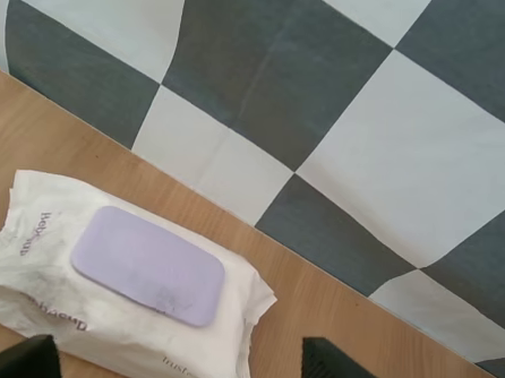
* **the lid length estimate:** 0.110m.
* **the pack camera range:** 0.290m.
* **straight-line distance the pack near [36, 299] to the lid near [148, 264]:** 0.078m.
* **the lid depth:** 0.320m.
